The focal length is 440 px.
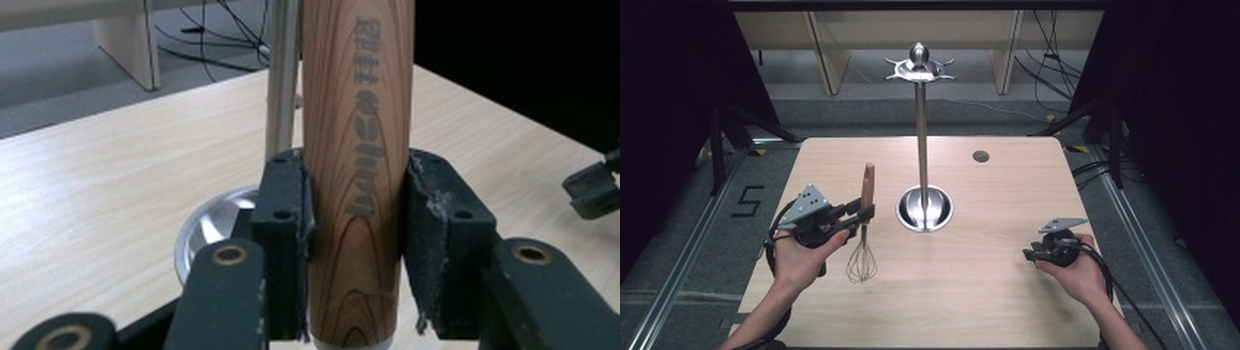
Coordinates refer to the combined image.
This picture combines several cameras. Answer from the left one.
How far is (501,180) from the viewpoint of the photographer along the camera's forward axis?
0.479 meters

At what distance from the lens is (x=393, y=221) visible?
0.096m

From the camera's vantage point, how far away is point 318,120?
0.093 m

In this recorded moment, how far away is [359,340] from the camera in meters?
0.100

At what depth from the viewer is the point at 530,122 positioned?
0.601 m

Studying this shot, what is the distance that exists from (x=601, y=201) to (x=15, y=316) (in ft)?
1.575

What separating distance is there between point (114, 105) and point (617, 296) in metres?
1.824

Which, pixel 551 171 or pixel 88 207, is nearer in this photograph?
pixel 88 207

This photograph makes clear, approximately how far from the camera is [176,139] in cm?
47.1

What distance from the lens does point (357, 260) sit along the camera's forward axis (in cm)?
9.5

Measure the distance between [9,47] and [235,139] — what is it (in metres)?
2.179

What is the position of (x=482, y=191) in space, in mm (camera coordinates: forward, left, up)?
(459, -182, -17)

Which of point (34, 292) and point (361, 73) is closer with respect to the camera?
point (361, 73)

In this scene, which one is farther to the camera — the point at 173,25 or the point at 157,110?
the point at 173,25

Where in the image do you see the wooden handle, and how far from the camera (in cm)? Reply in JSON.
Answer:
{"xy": [355, 114], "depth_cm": 9.0}

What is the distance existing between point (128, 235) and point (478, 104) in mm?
497

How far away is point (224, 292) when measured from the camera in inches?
2.53

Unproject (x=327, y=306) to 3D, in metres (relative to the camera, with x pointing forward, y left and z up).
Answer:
(0.100, -0.004, -0.029)
